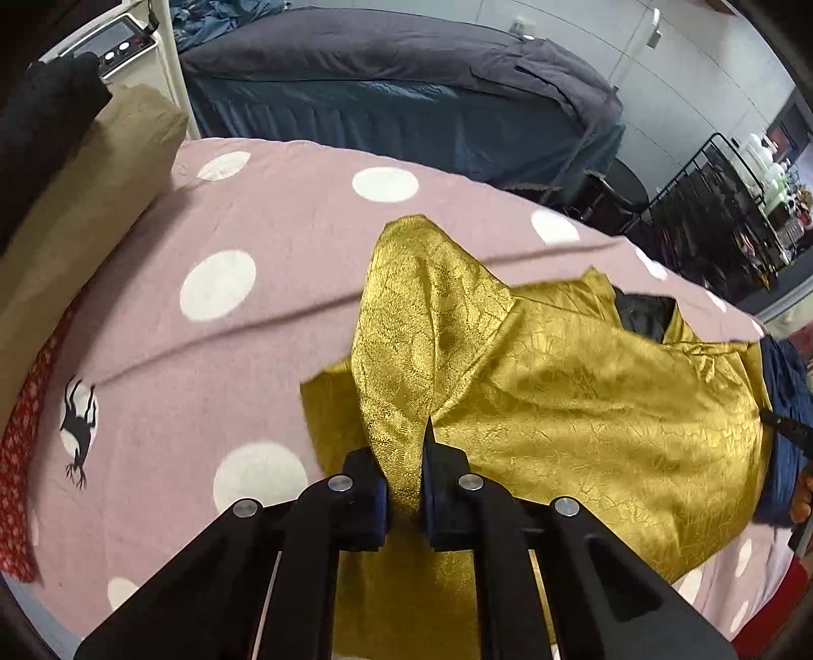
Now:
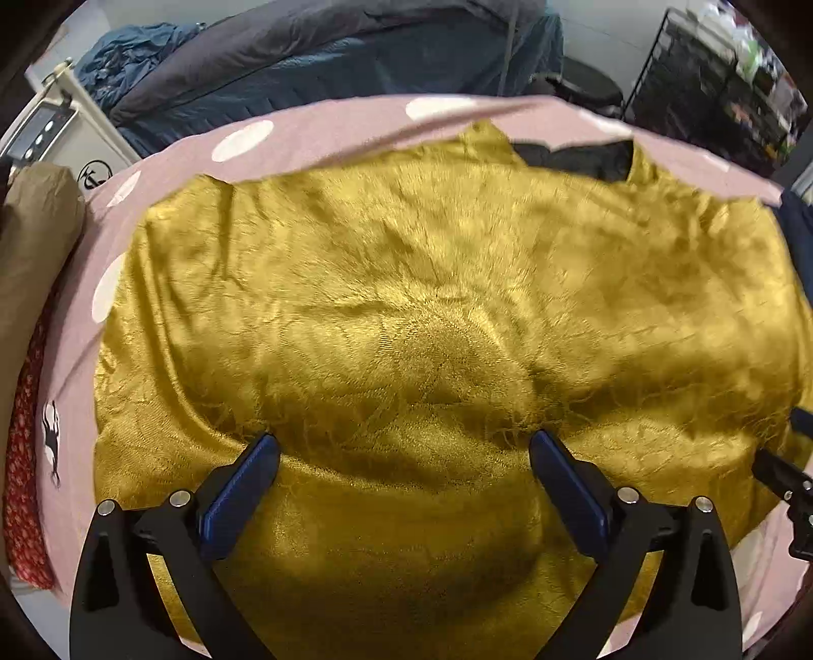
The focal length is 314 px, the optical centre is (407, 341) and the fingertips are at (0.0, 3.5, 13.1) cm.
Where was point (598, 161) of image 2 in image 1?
[647, 309]
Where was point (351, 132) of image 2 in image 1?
[498, 231]
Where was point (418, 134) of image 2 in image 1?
[546, 256]
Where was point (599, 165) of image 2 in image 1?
[647, 313]
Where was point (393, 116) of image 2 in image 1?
[525, 227]
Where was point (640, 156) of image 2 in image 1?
[677, 314]
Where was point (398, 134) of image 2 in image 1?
[536, 253]
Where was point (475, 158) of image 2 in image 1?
[598, 308]
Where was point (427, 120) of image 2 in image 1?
[555, 247]
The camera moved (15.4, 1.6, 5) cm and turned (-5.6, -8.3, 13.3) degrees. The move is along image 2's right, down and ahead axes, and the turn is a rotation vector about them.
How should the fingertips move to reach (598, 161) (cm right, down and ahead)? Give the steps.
In image 1: (647, 309)
Lens distortion: too large to triangulate
Depth by eye ≈ 17.0 cm
Right of the camera ≈ 14.1 cm
Down from the camera ≈ -13.3 cm
Offset = (right, down, depth) − fingertips = (14.1, -13.3, 17.0) − (0.0, 3.5, 13.1) = (14.1, -16.8, 3.9) cm
Between the fingers? no
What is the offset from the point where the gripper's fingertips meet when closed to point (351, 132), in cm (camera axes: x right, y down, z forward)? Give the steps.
In image 1: (498, 231)
Lens distortion: too large to triangulate
Depth by eye ≈ 22.8 cm
Right of the camera ≈ -4.9 cm
Down from the camera ≈ -18.4 cm
Offset = (right, down, depth) − fingertips = (-4.9, -18.4, 22.8) − (0.0, 3.5, 13.1) = (-4.9, -21.9, 9.7) cm
Between the fingers? no
